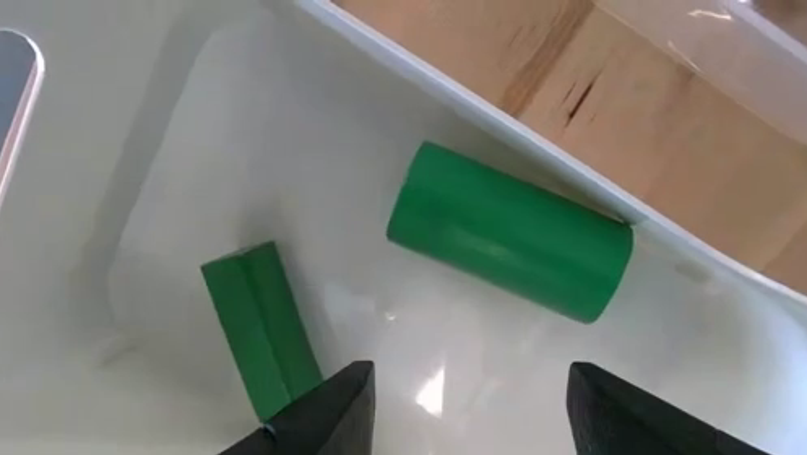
- If this photo were rotated 90 degrees counterclockwise, would the green cylinder seen at (481, 220) be below or above the green bar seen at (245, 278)?
[A] below
[B] above
- B
- If this photo were rotated 180 degrees, would the green cylinder seen at (481, 220) end up to the right or left of the green bar?
[A] right
[B] left
- B
